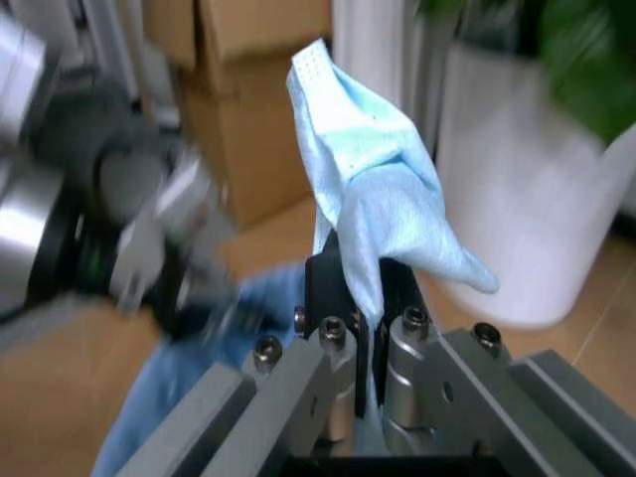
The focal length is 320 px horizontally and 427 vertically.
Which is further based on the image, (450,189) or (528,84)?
(450,189)

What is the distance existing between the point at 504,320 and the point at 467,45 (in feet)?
1.439

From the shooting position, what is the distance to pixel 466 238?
2.254 feet

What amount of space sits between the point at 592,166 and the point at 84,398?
98.8 cm

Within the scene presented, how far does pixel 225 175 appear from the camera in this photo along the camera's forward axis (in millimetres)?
969

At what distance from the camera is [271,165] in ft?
3.304

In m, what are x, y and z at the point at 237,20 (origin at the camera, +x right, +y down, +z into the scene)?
(-0.185, -0.398, 0.762)

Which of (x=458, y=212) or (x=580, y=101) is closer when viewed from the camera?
(x=580, y=101)

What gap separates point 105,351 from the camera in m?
0.724

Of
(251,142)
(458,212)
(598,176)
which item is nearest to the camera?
(598,176)

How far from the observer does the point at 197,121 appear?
1.041m

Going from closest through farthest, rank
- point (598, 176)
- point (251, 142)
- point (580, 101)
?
1. point (580, 101)
2. point (598, 176)
3. point (251, 142)

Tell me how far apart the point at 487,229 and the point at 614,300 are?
382mm

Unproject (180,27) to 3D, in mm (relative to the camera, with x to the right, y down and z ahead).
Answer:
(-347, -417, 822)

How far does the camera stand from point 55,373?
27.26 inches

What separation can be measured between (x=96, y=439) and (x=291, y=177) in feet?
2.381

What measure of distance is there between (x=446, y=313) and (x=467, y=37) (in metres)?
0.440

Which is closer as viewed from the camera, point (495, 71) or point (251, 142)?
point (495, 71)

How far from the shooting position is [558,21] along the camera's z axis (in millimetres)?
417

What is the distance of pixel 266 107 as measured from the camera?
931 millimetres

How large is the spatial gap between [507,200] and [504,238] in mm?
62

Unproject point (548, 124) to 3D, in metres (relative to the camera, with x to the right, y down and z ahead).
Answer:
(0.380, -0.144, 0.516)

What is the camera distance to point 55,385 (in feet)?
2.200
